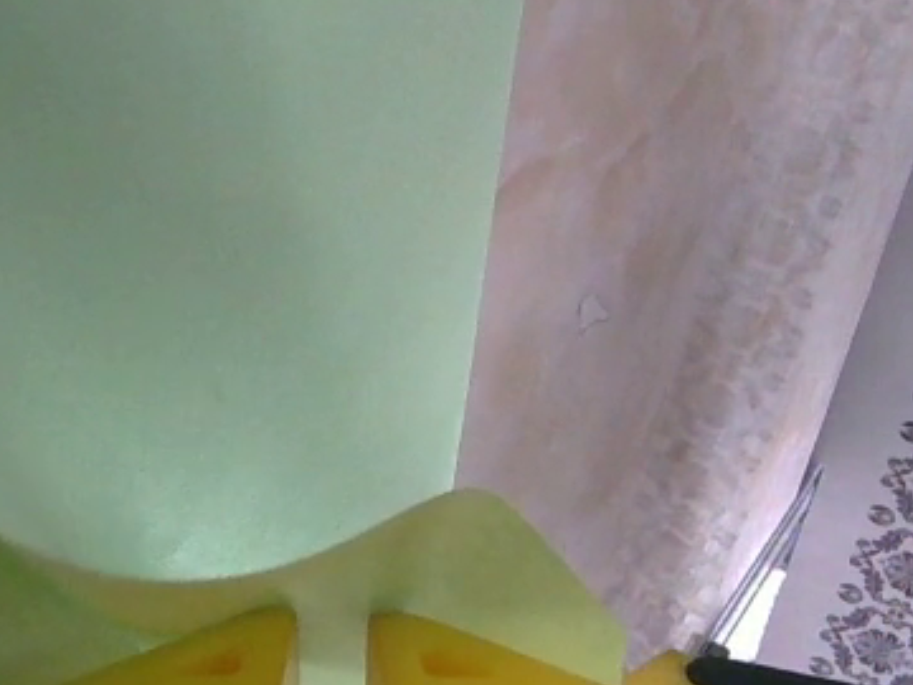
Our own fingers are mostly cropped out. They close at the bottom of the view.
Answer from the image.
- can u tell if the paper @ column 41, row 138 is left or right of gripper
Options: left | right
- left
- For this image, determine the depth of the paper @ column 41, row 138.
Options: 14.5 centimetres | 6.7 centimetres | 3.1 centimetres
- 6.7 centimetres
